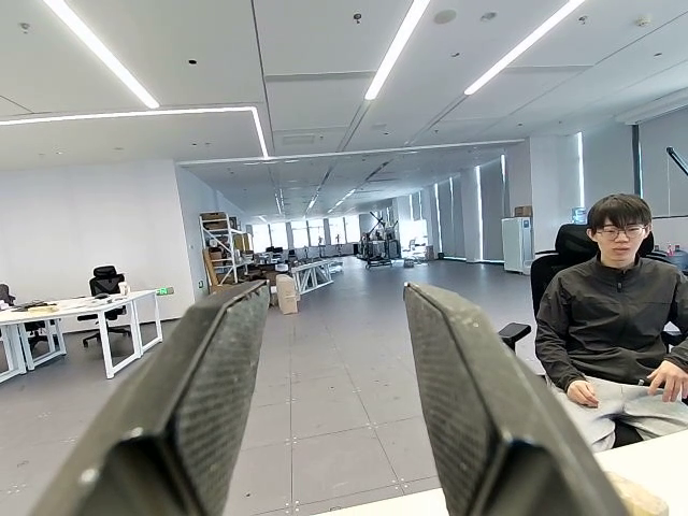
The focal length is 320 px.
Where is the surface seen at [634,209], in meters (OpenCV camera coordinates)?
(0.929, -0.205, 1.035)

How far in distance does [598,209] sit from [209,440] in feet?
4.605

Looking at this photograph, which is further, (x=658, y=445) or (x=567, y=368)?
(x=567, y=368)

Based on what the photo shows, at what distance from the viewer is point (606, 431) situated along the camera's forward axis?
3.370ft

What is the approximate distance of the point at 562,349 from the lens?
121.4 centimetres

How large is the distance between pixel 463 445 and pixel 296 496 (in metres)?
1.659

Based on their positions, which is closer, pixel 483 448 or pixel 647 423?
pixel 483 448

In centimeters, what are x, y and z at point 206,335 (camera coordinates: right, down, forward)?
(-2.7, 1.2, 6.5)

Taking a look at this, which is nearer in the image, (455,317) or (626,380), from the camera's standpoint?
(455,317)

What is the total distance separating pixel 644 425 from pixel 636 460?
713mm

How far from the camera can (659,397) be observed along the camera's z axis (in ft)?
3.367

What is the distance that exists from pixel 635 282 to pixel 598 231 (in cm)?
21.6

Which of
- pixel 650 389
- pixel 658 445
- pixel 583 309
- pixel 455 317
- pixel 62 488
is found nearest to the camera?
pixel 62 488

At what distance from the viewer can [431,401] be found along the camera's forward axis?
0.250 feet

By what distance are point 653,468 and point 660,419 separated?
0.736 m

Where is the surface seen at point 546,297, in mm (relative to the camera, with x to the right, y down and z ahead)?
(822, 95, 1318)

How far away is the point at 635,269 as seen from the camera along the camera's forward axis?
112.3 cm

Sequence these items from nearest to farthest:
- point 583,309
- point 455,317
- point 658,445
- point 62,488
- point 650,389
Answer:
point 62,488
point 455,317
point 658,445
point 650,389
point 583,309

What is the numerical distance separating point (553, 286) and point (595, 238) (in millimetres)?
238

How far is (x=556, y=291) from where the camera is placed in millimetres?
1269

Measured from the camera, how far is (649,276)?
1102 mm

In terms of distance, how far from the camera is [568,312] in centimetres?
123.8

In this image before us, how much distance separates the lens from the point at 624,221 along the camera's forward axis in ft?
3.419
